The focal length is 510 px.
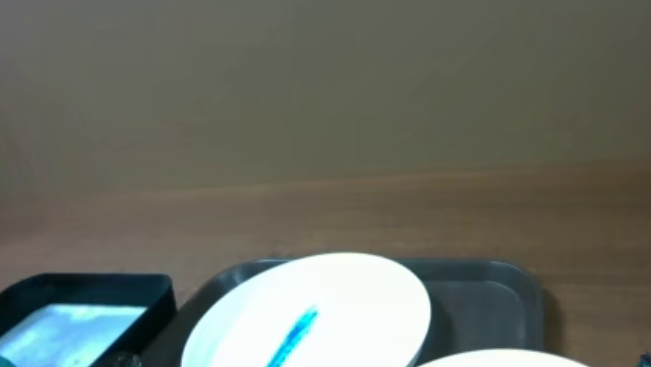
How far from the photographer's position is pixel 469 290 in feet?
1.295

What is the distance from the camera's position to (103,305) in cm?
50.0

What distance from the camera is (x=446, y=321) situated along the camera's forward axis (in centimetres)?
37.0

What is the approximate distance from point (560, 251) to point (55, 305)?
1.582 feet

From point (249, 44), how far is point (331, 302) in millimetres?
366

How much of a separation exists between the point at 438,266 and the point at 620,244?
0.156m

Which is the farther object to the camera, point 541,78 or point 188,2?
point 188,2

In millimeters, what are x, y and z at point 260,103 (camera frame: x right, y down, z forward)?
(-82, -104, 675)

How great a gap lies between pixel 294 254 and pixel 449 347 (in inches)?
8.54

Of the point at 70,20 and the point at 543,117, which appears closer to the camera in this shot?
the point at 543,117

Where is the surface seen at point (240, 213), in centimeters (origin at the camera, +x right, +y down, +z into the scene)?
(-10.4, 3.8, 65.0)

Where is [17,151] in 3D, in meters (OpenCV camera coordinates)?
(-0.486, -0.050, 0.867)

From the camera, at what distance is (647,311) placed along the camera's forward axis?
0.325m

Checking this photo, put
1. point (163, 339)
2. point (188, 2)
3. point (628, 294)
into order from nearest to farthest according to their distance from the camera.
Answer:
point (628, 294) < point (163, 339) < point (188, 2)

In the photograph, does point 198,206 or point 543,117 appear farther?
point 198,206

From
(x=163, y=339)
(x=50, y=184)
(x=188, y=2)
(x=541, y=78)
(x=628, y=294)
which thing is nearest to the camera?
(x=628, y=294)

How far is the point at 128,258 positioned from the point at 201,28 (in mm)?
293

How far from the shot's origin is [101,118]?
0.778 metres

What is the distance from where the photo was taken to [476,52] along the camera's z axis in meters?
0.550

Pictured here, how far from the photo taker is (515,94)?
1.817ft

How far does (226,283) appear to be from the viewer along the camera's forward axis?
48.4 centimetres

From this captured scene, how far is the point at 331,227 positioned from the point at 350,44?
0.218 metres

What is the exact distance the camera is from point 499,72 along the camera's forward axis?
1.804ft
